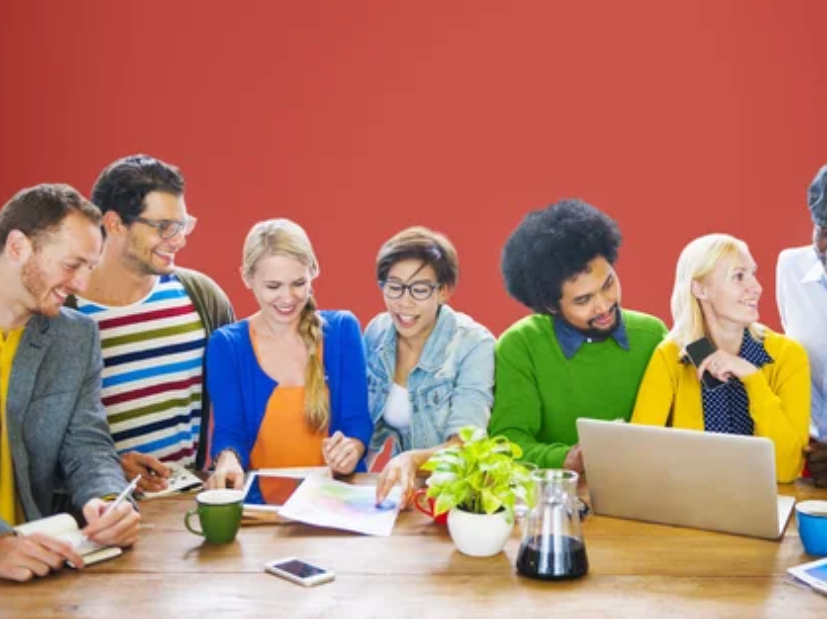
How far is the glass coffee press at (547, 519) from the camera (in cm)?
205.3
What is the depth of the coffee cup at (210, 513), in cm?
221.5
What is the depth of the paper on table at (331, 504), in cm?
242.6
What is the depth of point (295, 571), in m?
2.057
